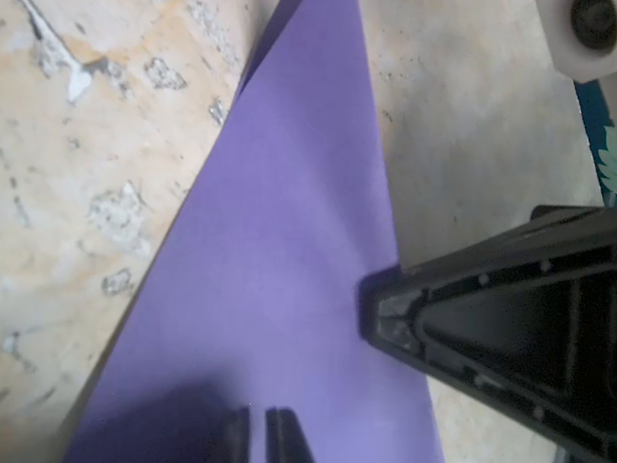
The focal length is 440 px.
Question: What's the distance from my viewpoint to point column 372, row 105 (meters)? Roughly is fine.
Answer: Maybe 0.16 meters.

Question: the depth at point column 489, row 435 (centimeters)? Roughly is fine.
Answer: I'd estimate 22 centimeters.

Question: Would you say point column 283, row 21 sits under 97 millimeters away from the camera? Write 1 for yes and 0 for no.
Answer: 0

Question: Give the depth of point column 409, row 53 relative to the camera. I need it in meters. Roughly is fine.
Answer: I'd estimate 0.20 meters.

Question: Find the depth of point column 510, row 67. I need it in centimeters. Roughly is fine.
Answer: 31 centimeters, roughly.

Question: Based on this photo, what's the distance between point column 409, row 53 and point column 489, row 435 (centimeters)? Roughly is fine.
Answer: The distance is about 16 centimeters.

